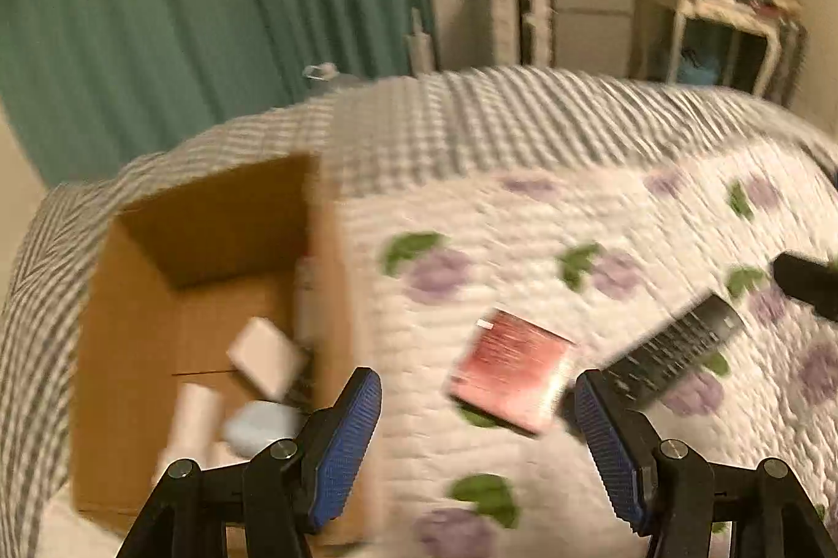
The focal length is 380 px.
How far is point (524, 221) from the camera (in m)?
0.29
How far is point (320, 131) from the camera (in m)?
0.37
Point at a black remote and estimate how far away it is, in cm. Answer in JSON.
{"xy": [674, 349], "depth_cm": 23.0}
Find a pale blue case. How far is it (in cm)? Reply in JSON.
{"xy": [257, 426], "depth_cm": 18.1}
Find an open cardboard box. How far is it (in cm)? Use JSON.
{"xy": [203, 289], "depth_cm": 26.4}
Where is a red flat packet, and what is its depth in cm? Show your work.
Pixel: (512, 367)
Edges: (467, 350), (560, 394)
Span in pixels = √((560 - 467)² + (394 - 350)²) = 103 px
Physical span ≈ 6.4 cm
Distance = focal length × physical span / span in pixels = 380 × 6.4 / 103 = 23.6 cm
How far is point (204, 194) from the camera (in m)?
0.20
